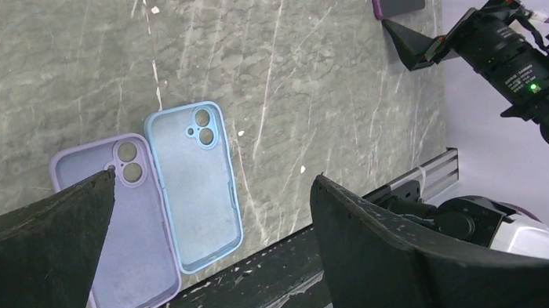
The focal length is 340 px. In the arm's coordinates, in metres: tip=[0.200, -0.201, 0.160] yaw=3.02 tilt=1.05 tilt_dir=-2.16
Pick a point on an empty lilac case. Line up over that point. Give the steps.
Empty lilac case: pixel (137, 255)
Going straight down, the gripper lands at: (101, 161)
Gap right in the picture ≈ 0.032 m
Gap up in the picture ≈ -0.081 m
Picture right, in the arm's axes = (cos(yaw), sin(yaw)) = (cos(3.02), sin(3.02)) = (-0.993, 0.121)
Picture up, in the arm's axes = (-sin(yaw), cos(yaw)) = (-0.121, -0.993)
Move = gap right · picture right + gap up · picture up = 0.032 · (-0.993, 0.121) + (-0.081) · (-0.121, -0.993) = (-0.022, 0.084) m
Goal = tip + move = (0.200, -0.201) + (-0.022, 0.084) = (0.178, -0.117) m
Distance to move = √((-0.022)² + 0.084²) = 0.087 m
Lined up before the move (within 0.02 m)? 0.087 ≥ 0.02, so no
